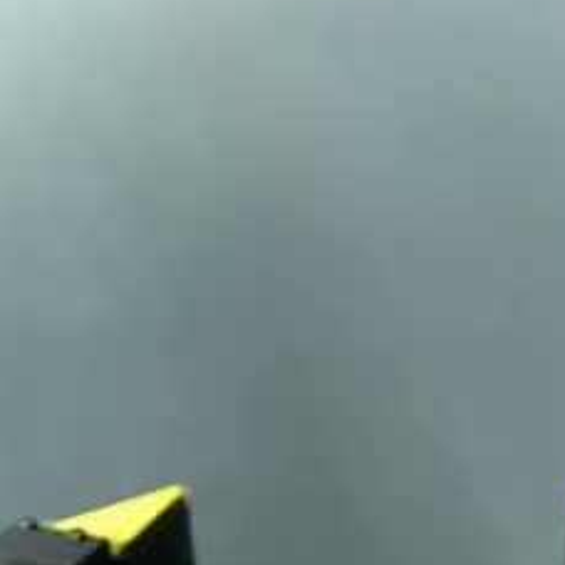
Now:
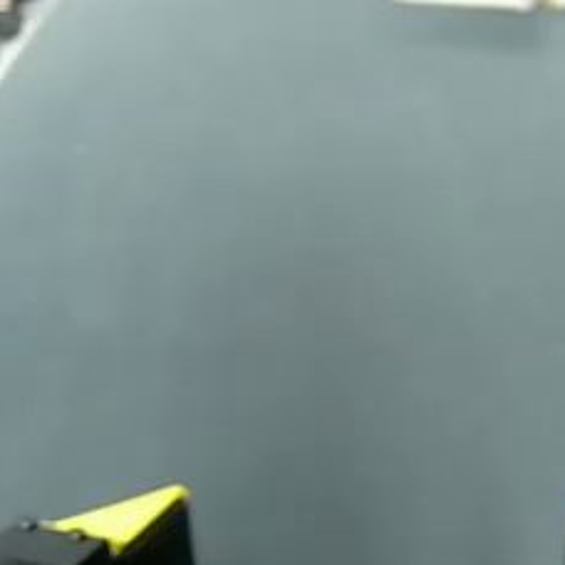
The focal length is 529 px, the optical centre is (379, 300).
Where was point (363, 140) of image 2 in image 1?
[271, 100]
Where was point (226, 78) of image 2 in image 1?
[143, 73]
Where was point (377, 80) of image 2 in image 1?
[274, 45]
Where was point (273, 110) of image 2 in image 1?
[190, 92]
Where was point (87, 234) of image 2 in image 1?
[60, 235]
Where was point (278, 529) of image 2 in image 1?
[274, 423]
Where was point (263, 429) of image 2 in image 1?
[244, 349]
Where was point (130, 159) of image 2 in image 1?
[78, 164]
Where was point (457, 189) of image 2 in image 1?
[358, 123]
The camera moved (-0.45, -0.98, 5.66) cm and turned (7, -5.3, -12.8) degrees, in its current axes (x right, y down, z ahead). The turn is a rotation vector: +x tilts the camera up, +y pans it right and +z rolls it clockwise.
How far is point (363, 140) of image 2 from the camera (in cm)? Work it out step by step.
In image 1: (271, 100)
Lens distortion: too large to triangulate
Estimated depth ≈ 31.5 cm
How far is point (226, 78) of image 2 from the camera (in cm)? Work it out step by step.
In image 1: (143, 73)
Lens distortion: too large to triangulate
Estimated depth ≈ 34.5 cm
